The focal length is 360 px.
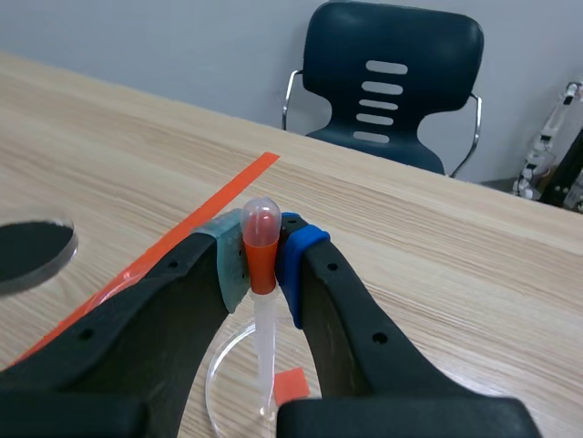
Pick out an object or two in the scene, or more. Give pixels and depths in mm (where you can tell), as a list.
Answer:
- wooden desk [437, 273]: 292 mm
- clear petri dish [228, 374]
- dropper [260, 238]: 94 mm

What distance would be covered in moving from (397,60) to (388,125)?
0.645ft

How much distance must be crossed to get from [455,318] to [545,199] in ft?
5.365

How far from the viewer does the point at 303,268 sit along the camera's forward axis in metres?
0.087

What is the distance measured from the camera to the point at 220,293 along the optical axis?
0.096 metres

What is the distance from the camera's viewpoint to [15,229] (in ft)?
0.952

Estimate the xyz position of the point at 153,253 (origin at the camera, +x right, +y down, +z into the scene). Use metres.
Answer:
(-0.115, 0.029, 0.285)

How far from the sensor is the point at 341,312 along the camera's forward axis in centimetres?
6.7

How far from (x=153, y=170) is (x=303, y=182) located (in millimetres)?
160

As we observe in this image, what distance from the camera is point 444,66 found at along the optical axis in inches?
34.86

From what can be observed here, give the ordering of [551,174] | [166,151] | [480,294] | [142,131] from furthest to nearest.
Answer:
[551,174] → [142,131] → [166,151] → [480,294]

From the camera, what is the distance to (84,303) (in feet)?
0.799

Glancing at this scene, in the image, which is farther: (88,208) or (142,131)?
(142,131)

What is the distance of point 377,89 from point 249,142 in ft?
2.196

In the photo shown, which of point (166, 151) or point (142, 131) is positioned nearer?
point (166, 151)

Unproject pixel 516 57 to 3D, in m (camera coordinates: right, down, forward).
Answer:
(0.738, -0.539, 1.185)

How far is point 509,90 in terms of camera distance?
1.279 metres

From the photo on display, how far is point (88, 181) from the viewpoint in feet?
1.160
